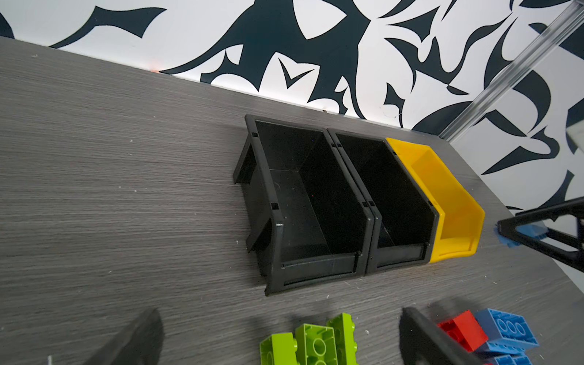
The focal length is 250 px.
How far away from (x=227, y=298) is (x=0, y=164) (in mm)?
243

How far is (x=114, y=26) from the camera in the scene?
0.37 m

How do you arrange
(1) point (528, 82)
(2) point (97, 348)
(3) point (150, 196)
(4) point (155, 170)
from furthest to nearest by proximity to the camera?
(1) point (528, 82)
(4) point (155, 170)
(3) point (150, 196)
(2) point (97, 348)

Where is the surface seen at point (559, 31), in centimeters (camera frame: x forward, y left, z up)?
(68.2, -68.5, 36.5)

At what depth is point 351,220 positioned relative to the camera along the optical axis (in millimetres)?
287

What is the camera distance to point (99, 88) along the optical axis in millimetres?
322

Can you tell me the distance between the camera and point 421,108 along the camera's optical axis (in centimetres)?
77.3

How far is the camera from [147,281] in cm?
20.7

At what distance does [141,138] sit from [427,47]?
0.66 meters

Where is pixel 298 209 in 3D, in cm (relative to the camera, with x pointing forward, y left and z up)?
(34.0, -0.8, -3.5)

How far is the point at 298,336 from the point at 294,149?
0.705ft

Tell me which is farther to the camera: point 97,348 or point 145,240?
point 145,240

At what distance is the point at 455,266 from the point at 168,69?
1.953ft

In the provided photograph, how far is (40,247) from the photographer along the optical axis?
0.19 meters

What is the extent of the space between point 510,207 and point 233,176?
2.725 feet

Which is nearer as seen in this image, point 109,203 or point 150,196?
point 109,203

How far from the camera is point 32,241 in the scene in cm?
18.7

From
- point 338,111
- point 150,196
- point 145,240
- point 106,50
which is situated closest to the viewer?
point 145,240

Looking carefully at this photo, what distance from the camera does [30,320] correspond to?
160 mm

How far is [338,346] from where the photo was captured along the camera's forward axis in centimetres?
22.9

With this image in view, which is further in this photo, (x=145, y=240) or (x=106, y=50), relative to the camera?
(x=106, y=50)

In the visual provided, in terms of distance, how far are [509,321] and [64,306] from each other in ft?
1.54

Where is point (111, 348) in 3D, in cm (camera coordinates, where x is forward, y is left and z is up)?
(6.8, 5.3, -4.6)
